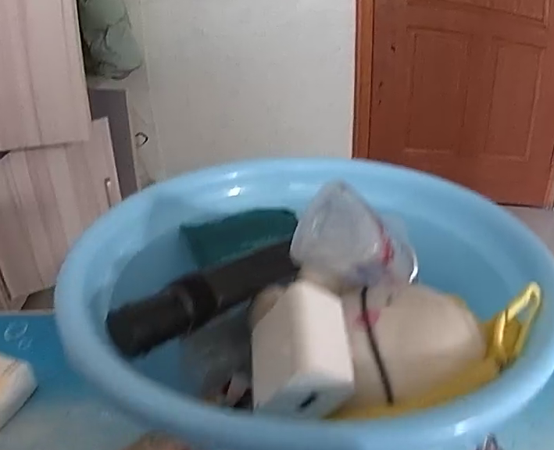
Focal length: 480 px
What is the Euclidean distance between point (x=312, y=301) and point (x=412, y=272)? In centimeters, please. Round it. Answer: 7
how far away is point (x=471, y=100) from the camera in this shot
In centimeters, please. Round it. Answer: 163
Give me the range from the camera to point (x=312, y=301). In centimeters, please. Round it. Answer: 19
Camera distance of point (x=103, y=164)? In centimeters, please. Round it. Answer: 108
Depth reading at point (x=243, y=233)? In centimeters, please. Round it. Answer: 32
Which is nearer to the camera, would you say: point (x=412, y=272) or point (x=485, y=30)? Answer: point (x=412, y=272)
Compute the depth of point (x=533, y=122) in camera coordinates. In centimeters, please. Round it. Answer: 167
